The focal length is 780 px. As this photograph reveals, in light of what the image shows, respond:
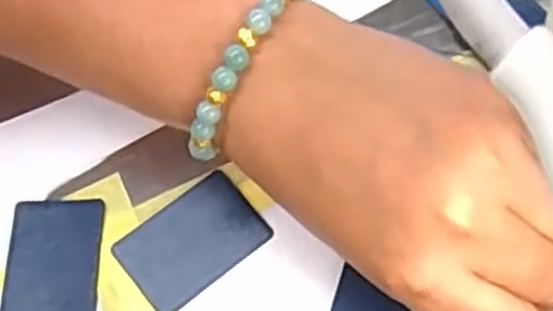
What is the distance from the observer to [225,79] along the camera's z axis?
23.6cm

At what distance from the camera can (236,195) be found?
301 millimetres

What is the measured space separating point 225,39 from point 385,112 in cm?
5.4

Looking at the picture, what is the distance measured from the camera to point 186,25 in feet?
0.786

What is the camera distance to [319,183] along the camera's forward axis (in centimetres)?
23.0

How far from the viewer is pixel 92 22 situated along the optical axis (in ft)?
0.805

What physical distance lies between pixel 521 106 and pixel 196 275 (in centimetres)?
18.9

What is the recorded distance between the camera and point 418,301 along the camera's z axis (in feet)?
0.707

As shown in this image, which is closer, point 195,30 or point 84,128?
point 195,30

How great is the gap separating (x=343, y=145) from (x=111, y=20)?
0.081 meters

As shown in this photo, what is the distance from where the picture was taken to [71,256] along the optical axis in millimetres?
297

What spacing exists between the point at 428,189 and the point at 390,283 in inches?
1.19

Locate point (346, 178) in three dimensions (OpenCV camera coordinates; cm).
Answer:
(2.0, 0.7, 22.3)

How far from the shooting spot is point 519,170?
0.212 m

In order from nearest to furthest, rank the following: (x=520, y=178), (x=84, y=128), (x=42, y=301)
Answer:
(x=520, y=178)
(x=42, y=301)
(x=84, y=128)

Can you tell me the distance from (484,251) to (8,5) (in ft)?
0.544

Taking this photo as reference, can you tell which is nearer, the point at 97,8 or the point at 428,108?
the point at 428,108

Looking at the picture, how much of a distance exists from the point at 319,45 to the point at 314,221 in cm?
5.3

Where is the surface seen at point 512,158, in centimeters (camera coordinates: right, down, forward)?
(6.5, 0.1, 21.1)

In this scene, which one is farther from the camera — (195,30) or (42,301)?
(42,301)

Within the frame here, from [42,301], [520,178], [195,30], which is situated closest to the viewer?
[520,178]

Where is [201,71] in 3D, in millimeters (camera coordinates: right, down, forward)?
(-23, -25, 241)

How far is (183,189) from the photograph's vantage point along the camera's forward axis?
0.993ft
